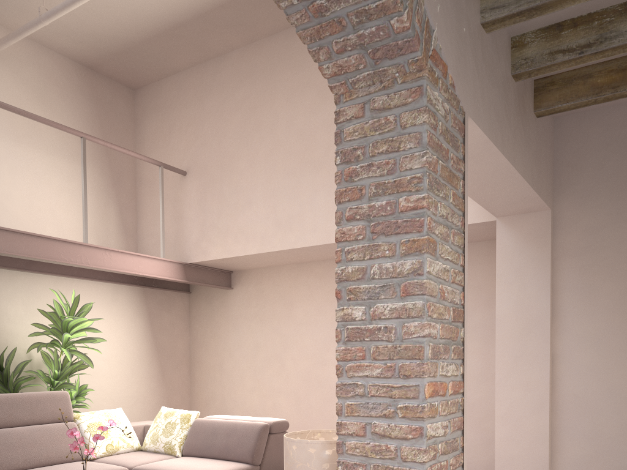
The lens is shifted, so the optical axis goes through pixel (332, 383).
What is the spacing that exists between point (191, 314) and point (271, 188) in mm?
2205

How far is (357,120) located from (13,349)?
13.0 ft

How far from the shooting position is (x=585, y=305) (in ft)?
12.8

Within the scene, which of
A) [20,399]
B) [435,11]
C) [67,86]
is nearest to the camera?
[435,11]

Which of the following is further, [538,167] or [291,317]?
[291,317]

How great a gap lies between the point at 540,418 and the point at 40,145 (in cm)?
522

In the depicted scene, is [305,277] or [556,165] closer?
[556,165]

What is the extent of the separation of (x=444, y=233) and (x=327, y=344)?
12.1 feet

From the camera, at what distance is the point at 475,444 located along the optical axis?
5.04m

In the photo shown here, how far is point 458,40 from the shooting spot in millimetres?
2270

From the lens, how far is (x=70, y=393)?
4932mm

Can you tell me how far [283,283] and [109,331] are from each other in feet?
6.36

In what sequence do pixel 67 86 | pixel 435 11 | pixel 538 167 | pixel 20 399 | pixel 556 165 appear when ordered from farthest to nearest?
pixel 67 86
pixel 20 399
pixel 556 165
pixel 538 167
pixel 435 11

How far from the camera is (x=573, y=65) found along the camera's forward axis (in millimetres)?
2866

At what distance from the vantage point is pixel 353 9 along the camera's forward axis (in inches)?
73.7

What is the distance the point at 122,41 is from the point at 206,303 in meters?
2.76

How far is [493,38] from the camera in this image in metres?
2.68

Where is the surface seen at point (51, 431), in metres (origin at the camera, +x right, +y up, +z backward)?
(-2.21, -0.38, -4.36)

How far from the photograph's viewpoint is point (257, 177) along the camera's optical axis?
540 centimetres

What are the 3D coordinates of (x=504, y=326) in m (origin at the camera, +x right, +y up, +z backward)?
(1.28, 0.42, -4.11)

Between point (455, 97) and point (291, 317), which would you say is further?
point (291, 317)

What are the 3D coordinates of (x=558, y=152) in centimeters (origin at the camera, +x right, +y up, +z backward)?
(160, 164, -394)

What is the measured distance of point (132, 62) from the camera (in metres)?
5.69
